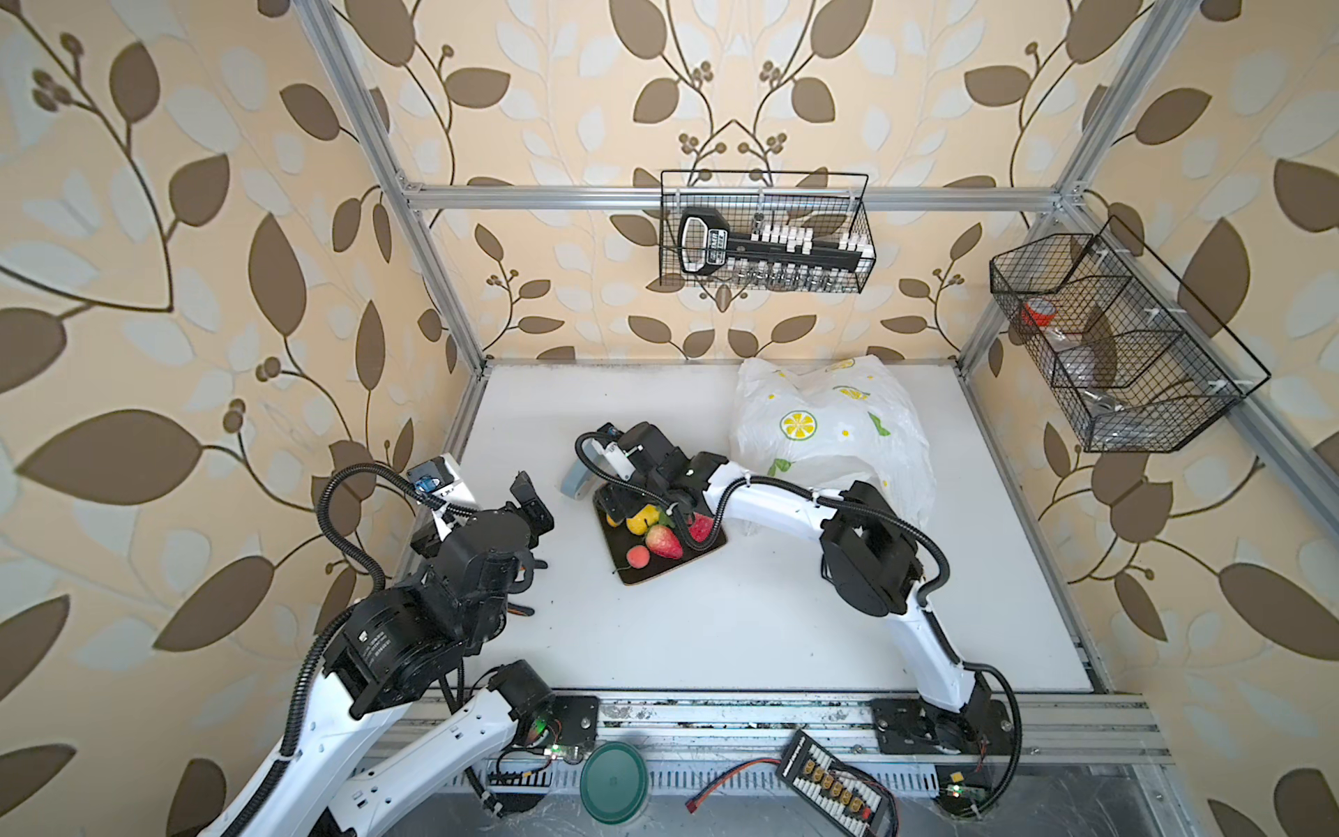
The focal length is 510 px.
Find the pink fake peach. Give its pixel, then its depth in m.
(639, 556), 0.884 m
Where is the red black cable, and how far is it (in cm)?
(725, 776), 71.5 cm
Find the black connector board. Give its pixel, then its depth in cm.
(827, 782), 69.4 cm
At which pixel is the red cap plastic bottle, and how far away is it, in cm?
(1072, 356), 71.4 cm
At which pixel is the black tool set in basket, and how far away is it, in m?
(706, 246), 0.861 m
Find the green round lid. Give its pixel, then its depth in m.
(614, 782), 0.625 m
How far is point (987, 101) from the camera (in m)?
0.824
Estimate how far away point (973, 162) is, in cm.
89.6
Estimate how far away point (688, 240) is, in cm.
87.0
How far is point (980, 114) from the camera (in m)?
0.835
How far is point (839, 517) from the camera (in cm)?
56.6
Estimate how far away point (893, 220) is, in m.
0.980
